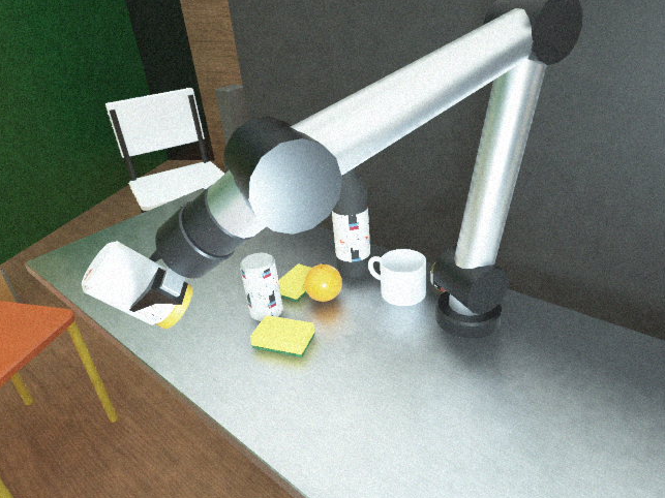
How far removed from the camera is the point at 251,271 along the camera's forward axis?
853 millimetres

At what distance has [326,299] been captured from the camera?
3.046 feet

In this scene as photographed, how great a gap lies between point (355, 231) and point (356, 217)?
0.033 m

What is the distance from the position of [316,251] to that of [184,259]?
0.655 m

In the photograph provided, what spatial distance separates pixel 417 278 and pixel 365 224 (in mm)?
162

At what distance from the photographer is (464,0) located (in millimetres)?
990

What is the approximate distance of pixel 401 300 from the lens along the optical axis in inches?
35.94

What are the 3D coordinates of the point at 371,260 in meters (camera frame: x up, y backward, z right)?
(-0.024, -0.963, 0.081)

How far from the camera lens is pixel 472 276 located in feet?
2.521

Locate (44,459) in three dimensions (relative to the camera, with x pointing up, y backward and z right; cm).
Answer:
(-68.0, -151.6, -92.9)

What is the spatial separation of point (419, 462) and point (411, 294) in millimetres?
342

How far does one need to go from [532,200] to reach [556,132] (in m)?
0.168

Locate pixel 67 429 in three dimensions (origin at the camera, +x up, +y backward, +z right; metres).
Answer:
(-0.621, -1.614, -0.911)

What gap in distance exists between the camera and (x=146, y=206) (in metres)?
2.090

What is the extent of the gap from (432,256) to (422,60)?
0.885 m

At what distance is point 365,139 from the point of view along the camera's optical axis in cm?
46.3

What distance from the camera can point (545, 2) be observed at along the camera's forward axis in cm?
58.7

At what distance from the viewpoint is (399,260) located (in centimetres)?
96.8
